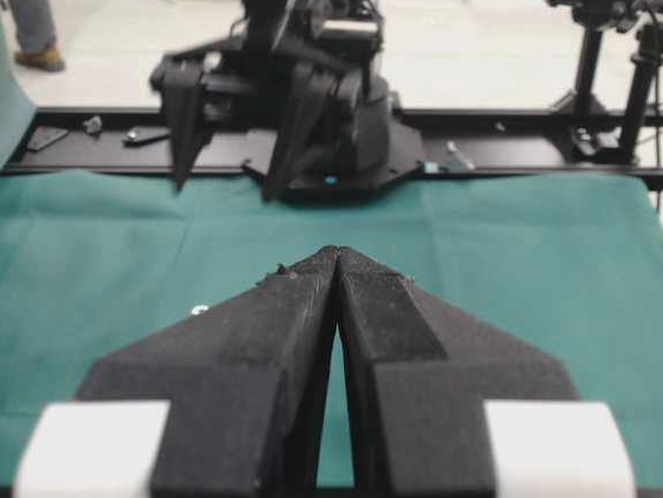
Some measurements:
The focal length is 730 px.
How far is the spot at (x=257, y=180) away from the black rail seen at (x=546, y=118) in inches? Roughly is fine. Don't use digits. Thirteen inches.
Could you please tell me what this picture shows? A black two-fingered gripper is seen over a table covered with a teal cloth, with another black robotic gripper or arm at the far side.
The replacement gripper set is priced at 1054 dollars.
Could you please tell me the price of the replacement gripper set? 1054 dollars
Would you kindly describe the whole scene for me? Two dark gripper fingers with white parts at their outer edges reach over a teal cloth on a table. Beyond the cloth, a black frame holds a few small items, and black robotic equipment stands behind it. Part of a person's leg and a brown shoe can be seen on the pale floor at the top left.
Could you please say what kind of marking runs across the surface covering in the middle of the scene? Faint straight fold creases
